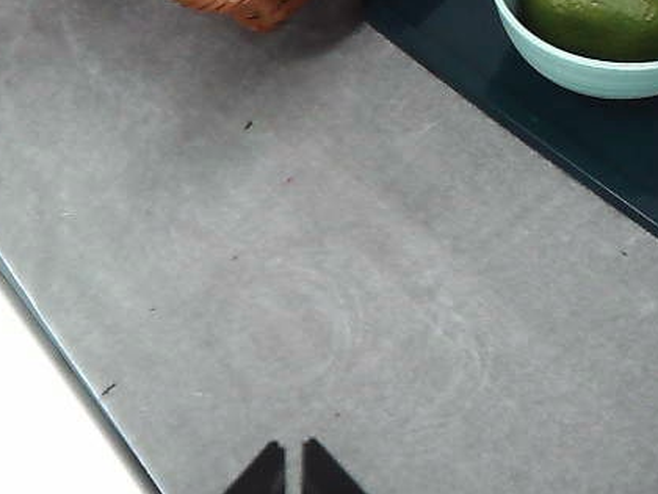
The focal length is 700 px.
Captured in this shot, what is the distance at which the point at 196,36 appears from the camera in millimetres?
420

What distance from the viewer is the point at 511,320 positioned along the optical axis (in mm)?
316

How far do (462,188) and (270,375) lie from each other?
5.05 inches

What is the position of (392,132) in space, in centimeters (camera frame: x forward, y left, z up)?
(36.6, -3.2, 5.8)

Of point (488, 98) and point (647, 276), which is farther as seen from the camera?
point (488, 98)

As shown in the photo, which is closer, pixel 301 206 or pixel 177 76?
pixel 301 206

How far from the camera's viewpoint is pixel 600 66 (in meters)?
0.291

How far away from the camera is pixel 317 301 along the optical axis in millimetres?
338

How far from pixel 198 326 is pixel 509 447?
0.513 ft

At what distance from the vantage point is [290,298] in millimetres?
342

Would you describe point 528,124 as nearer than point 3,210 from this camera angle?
Yes

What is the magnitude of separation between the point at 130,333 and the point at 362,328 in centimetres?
12.0

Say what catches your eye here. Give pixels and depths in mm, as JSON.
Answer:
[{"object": "bowl", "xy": [530, 30], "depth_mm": 332}]

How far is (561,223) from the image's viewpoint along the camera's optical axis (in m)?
0.328

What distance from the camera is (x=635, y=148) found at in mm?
331

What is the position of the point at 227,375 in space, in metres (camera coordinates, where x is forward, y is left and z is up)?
(0.334, 0.048, -0.062)

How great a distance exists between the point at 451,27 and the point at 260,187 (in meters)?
0.128

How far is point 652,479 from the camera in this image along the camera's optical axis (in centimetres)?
28.0
